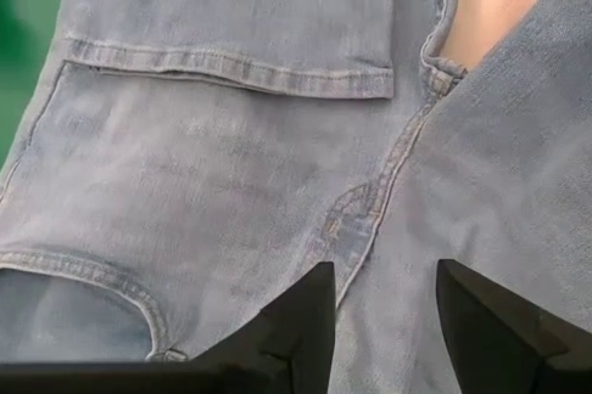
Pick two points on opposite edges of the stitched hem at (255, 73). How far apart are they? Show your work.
Physical span ≈ 21.1 cm
Edge pixels: (67, 54), (392, 87)
Apparent span = √((392 - 67)² + (87 - 54)²) = 327 px
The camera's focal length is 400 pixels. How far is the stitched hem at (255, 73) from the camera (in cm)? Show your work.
Depth = focal length × physical span / apparent span = 400 × 21.1 / 327 = 25.8 cm
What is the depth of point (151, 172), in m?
0.24
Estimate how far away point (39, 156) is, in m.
0.25
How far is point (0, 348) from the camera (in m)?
0.24
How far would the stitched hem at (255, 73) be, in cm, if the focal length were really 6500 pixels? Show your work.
Depth = focal length × physical span / apparent span = 6500 × 21.1 / 327 = 419.4 cm
